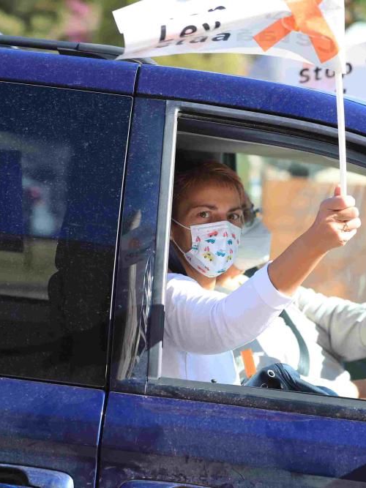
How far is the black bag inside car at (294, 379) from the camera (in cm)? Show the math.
Opposite edges: (241, 384), (337, 394)
True span ≈ 23.3 cm
Span in pixels = √((337 − 241)² + (394 − 384)²) = 97 px
Focal length ≈ 1740 px
Depth = focal length × true span / span in pixels = 1740 × 23.3 / 97 = 418.0 cm
